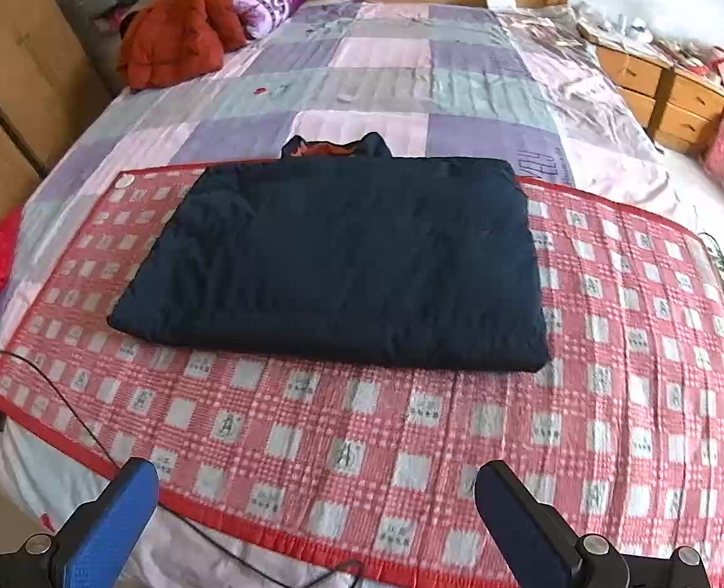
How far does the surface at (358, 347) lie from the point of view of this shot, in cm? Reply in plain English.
The camera is 47.5 cm from the surface at (358, 347).
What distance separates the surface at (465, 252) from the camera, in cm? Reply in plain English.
I'd say 54.0 cm.
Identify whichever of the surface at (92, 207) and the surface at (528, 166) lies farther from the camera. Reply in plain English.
The surface at (92, 207) is more distant.
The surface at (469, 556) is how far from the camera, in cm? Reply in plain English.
34.6 cm from the camera.
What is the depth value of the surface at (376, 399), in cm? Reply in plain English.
That's 46.1 cm.
